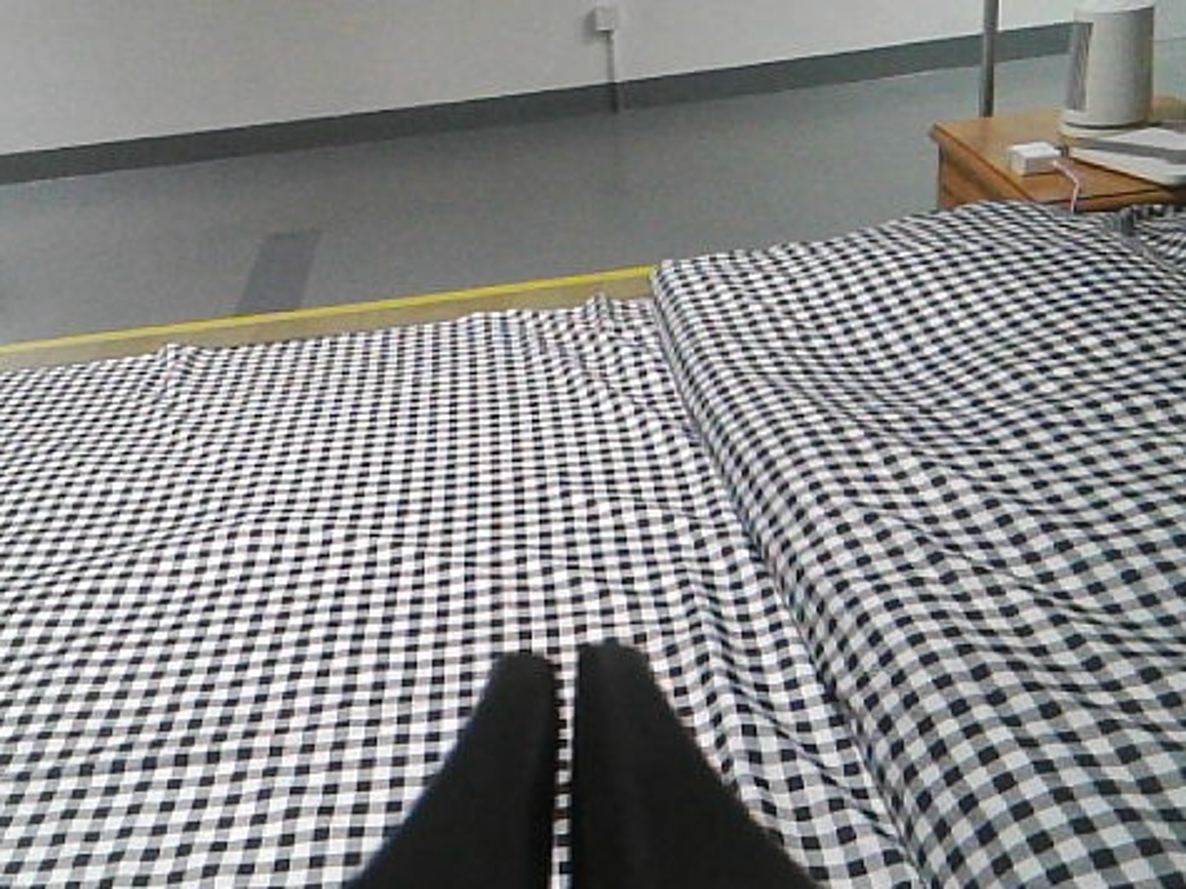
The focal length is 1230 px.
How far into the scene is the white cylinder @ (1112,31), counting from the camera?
182.7 cm
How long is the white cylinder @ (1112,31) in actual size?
17.9 cm
